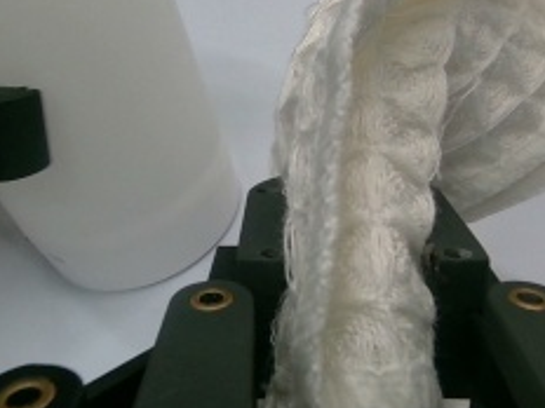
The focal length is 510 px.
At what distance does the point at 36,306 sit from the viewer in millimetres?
207

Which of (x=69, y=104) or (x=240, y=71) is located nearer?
(x=69, y=104)

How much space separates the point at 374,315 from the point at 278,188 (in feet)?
0.134

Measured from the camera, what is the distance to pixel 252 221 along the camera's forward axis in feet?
0.298

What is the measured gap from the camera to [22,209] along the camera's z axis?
0.173m

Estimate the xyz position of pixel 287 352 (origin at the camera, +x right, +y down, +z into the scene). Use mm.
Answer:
(2, 22, 74)

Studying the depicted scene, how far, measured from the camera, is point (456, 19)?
0.091m

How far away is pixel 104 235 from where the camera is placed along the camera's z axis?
17.8 cm

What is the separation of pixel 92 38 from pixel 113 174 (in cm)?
4.4

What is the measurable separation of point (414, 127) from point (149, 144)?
10.3 cm

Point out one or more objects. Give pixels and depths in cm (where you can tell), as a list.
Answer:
- cloth (459, 62)
- cylinder (73, 87): 14.4 cm

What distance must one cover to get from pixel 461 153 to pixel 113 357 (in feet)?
0.440

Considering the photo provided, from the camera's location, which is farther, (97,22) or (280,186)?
(97,22)

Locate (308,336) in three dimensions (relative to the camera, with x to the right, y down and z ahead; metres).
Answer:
(0.005, 0.018, 0.070)

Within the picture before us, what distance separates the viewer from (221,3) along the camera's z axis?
0.359 metres

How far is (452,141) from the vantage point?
116 millimetres

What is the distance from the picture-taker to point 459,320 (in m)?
0.079
